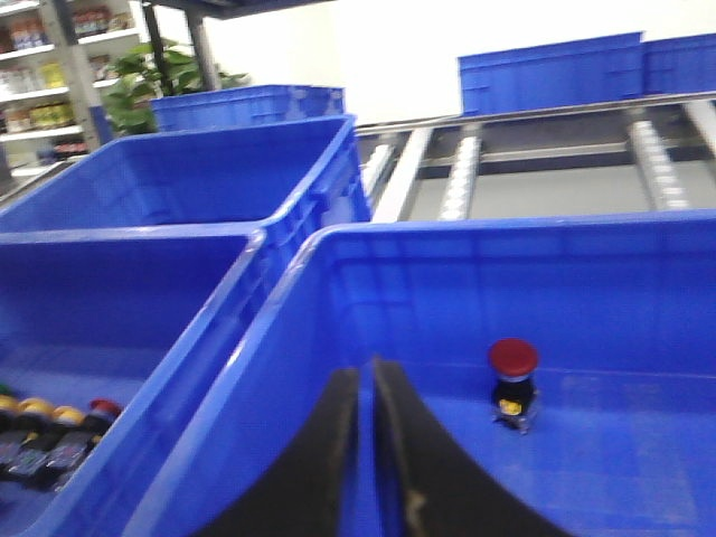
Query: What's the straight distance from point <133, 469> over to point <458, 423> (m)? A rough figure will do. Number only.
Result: 0.29
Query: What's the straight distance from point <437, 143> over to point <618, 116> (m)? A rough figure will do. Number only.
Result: 0.32
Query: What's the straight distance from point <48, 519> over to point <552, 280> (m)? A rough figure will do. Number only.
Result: 0.38
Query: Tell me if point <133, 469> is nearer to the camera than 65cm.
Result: Yes.
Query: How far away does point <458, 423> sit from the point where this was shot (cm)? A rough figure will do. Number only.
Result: 9
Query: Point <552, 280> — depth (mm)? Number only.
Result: 453
